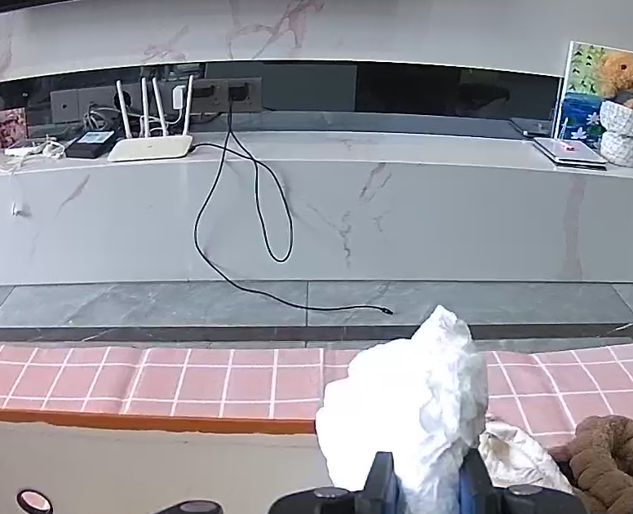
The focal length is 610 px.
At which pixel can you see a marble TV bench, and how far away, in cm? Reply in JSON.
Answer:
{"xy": [268, 217], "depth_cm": 142.7}

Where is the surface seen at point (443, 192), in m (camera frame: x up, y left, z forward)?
(0.152, -0.293, 1.398)

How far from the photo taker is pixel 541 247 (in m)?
1.447

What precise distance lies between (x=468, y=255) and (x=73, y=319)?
0.972m

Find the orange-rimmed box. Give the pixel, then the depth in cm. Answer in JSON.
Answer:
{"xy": [121, 425], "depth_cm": 27.9}

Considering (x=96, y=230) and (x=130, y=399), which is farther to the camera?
(x=96, y=230)

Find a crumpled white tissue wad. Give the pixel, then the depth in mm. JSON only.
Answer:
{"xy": [411, 420], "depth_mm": 147}

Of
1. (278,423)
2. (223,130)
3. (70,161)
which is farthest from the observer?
(223,130)

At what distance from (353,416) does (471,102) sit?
153.1 centimetres

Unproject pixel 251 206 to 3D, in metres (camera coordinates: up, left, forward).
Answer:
(0.119, 0.153, 1.415)

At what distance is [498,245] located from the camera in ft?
4.755

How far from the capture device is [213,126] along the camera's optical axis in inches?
60.62

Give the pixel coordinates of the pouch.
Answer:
(517, 449)

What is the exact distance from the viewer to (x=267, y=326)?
1.338 metres

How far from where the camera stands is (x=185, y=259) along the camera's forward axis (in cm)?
147.1

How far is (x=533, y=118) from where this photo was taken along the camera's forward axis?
1582 millimetres

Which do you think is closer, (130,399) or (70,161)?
(130,399)

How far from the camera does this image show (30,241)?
144.9 cm

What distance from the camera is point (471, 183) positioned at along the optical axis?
1.386 meters

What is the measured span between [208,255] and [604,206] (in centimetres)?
98.5

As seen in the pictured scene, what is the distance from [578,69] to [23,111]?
154.5 cm
